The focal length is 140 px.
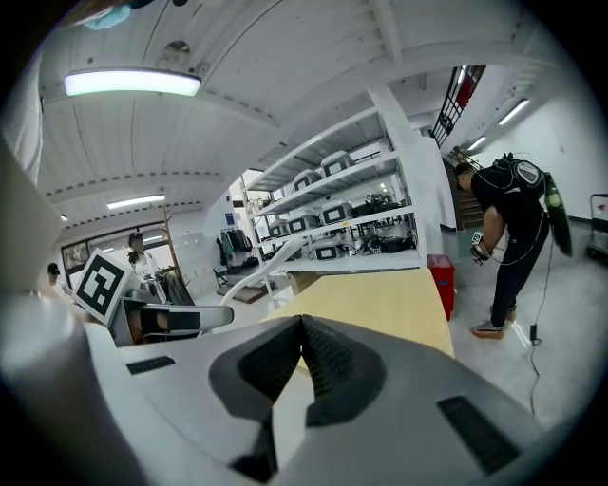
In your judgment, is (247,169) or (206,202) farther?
(206,202)

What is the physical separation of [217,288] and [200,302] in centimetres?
85.7

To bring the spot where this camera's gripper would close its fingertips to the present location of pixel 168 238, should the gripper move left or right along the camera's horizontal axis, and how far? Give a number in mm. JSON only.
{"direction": "left", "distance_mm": 1389}

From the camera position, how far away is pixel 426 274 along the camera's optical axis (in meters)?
0.499

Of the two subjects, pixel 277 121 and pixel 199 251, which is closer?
pixel 277 121

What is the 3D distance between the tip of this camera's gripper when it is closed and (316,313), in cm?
43.7

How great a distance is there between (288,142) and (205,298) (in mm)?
5862

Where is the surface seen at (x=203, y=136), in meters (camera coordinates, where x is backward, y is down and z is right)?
(-1.629, -1.655, -1.520)

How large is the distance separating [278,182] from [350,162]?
46.91 inches

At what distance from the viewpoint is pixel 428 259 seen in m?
1.055

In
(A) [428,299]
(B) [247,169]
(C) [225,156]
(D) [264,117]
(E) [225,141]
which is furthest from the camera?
(B) [247,169]

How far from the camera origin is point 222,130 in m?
1.691

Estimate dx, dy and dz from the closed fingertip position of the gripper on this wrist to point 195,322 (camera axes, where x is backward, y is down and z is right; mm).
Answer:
(-20, 34, -113)

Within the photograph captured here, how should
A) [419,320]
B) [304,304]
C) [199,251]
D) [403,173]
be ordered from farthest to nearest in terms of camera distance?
[199,251] > [403,173] > [304,304] > [419,320]

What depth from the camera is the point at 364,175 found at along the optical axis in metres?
1.314

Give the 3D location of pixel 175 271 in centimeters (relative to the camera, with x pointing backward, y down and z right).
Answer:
(-117.4, 28.3, -130.8)

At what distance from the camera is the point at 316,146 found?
131.0cm

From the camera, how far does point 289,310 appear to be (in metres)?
0.568

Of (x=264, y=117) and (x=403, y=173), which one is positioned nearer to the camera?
(x=403, y=173)

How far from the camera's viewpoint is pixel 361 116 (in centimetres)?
89.6

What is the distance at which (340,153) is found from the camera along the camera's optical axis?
1180 mm

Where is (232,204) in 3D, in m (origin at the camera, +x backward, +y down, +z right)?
(-5.066, -1.519, -2.706)

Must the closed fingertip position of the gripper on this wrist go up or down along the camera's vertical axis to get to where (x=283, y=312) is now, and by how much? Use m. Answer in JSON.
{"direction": "down", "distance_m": 0.231}

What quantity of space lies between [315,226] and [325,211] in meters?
0.228

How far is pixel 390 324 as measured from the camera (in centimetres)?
32.4

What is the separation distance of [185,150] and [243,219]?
3.745 meters

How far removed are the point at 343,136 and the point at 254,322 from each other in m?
2.508
